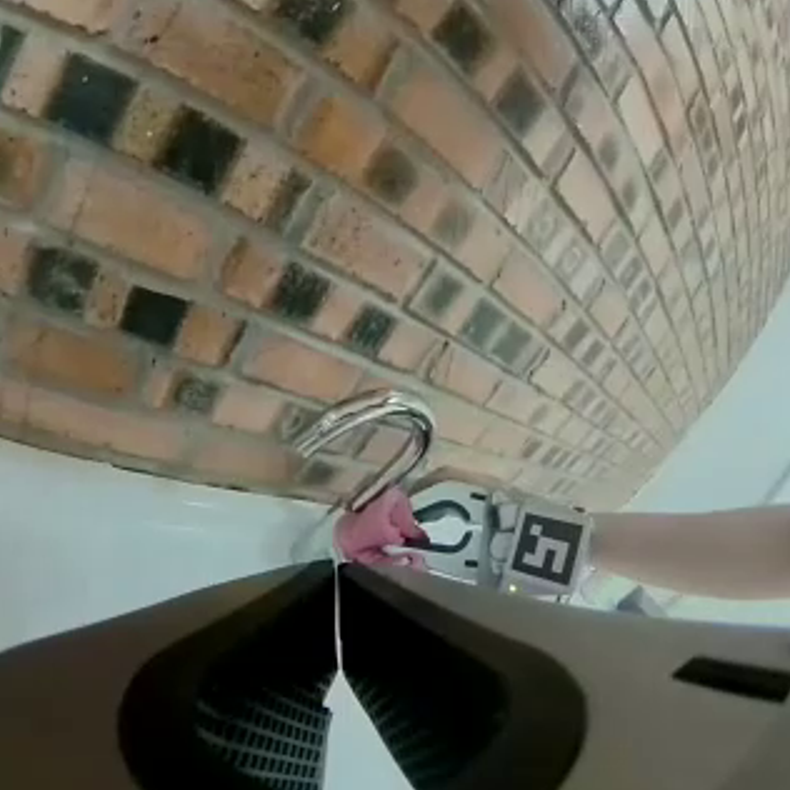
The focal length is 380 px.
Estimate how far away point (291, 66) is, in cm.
20.6
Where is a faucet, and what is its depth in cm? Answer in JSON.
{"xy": [406, 411], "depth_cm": 30.4}
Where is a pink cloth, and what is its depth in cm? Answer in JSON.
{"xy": [388, 521], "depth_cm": 34.9}
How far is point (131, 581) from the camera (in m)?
0.299
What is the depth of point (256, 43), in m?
0.190
